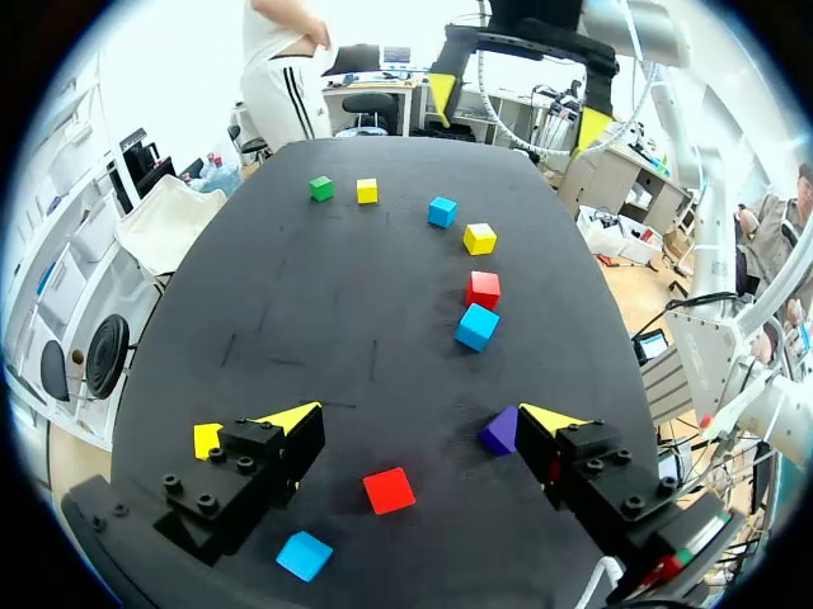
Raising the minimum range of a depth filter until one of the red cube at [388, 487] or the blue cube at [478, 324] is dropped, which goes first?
the red cube

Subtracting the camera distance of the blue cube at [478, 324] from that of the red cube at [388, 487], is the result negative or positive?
negative

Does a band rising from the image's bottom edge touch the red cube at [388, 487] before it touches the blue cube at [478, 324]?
yes

